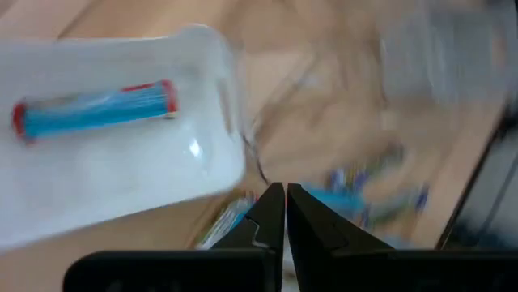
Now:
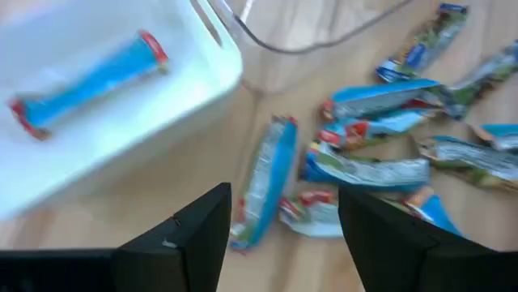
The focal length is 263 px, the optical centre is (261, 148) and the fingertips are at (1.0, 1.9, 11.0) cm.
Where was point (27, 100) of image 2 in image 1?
[31, 109]
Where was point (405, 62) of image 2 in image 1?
[353, 175]
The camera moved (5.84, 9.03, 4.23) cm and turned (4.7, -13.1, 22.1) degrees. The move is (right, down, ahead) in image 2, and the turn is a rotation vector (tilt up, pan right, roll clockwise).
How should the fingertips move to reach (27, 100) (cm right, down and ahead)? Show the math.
Same point in image 1: (31, 109)
Lens distortion: small
With the camera's turn undone = (31, 109) rotated by (-4.7, 13.1, -22.1) degrees = (125, 200)
Shift in y = 200 − 100 = 100 px
Pixels from centre = 200 − 148 = 52 px
Depth = (focal length × move down − pixels from centre × move ahead) / shift = (263 × 9.03 − 52 × 4.23) / 100 = (2374.89 − 219.96) / 100 = 2154.93 / 100 = 21.5 cm
Right of the camera ≈ -19.4 cm
Down from the camera ≈ -4.0 cm
From the fingertips = (right, down, depth) − fingertips = (-19.4, -4.0, 21.5) − (1.0, 1.9, 11.0) = (-20.4, -5.9, 10.5) cm
Between the fingers? no
